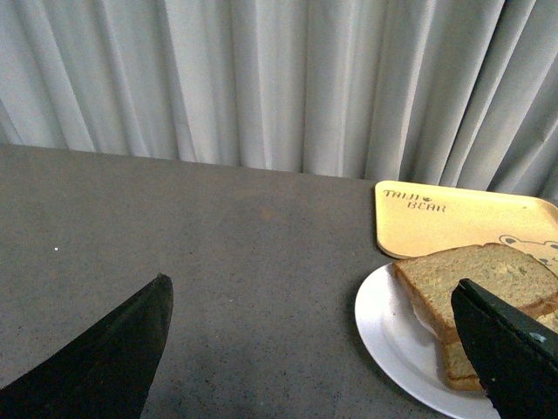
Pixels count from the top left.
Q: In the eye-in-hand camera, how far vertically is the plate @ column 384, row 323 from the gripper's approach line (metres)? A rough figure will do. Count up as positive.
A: -0.22
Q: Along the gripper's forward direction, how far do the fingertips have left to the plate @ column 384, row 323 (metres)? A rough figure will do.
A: 0.19
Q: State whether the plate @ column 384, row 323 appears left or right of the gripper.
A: right
